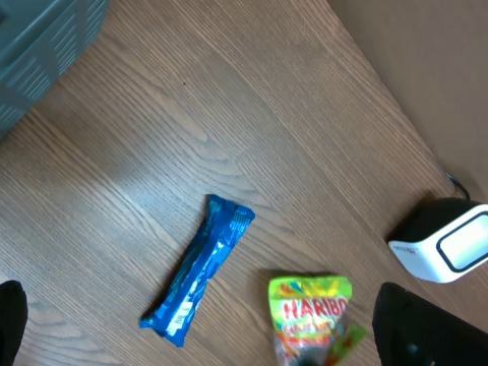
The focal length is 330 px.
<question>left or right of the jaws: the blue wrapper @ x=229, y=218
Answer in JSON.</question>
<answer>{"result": "right"}</answer>
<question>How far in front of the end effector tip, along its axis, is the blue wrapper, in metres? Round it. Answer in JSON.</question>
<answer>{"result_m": 0.28}</answer>
